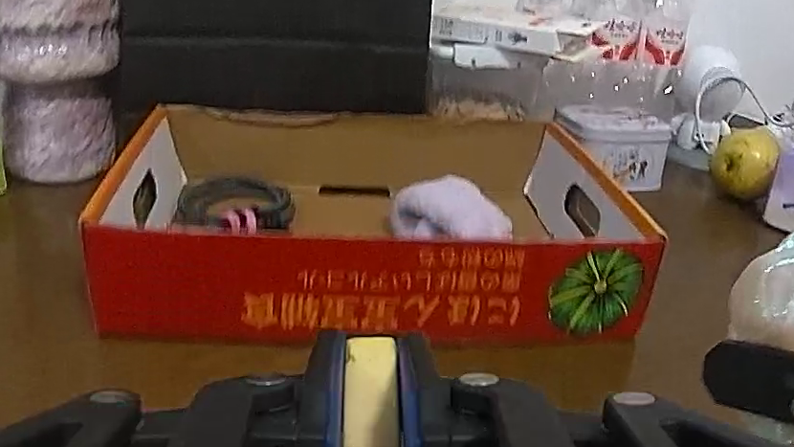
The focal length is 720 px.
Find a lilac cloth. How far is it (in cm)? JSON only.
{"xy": [449, 205], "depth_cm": 47.7}
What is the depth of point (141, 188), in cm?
46.0
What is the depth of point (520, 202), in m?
0.605
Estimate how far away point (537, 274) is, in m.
0.382
